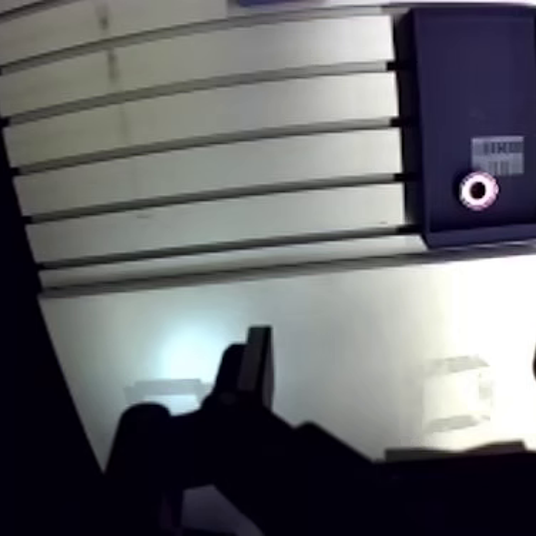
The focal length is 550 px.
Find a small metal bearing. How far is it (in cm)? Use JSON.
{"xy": [478, 184], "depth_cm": 47.1}
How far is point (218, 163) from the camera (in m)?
0.469
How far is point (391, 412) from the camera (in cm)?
57.1
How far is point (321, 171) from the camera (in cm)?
47.4
